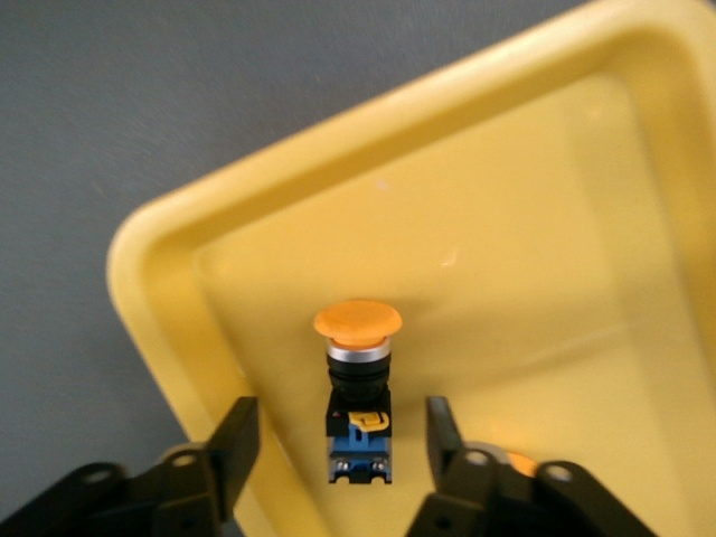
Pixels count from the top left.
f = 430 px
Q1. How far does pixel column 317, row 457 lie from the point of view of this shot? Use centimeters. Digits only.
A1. 23.5

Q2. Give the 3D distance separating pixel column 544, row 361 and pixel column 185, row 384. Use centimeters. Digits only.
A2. 17.3

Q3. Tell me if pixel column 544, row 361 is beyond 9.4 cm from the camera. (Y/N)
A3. Y

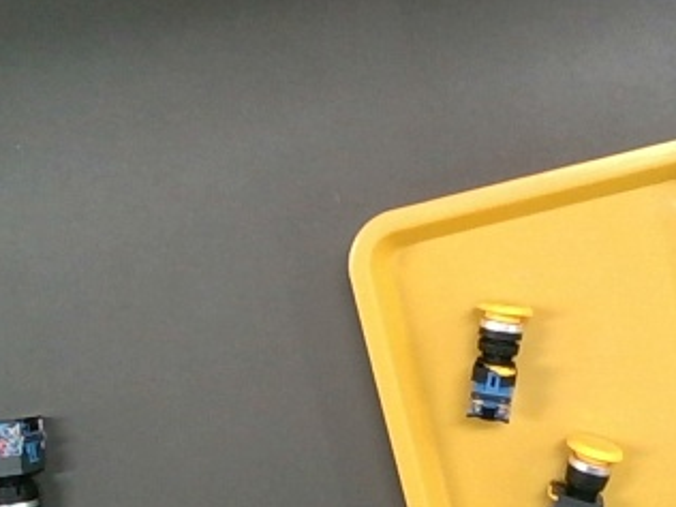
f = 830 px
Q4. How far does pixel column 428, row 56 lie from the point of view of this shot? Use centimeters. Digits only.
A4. 58.5

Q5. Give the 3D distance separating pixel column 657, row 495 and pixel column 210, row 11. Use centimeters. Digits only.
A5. 46.7

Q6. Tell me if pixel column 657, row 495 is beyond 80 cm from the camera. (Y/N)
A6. N

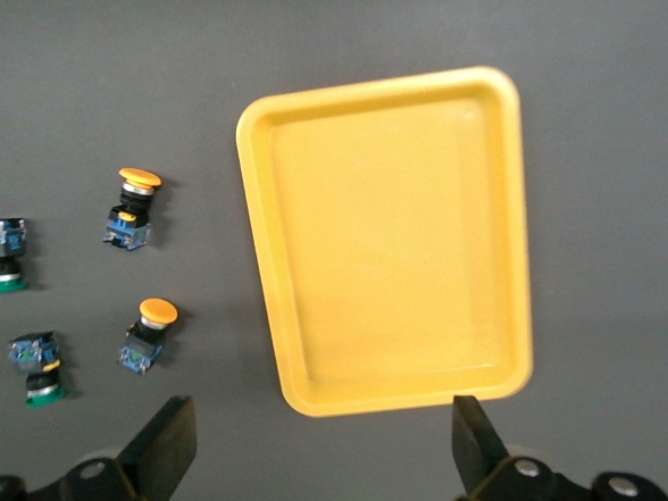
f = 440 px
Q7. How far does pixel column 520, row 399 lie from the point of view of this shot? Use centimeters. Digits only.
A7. 49.3

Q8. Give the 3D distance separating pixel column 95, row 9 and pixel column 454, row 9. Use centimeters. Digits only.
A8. 35.1

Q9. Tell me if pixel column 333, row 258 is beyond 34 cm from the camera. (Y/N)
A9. Y

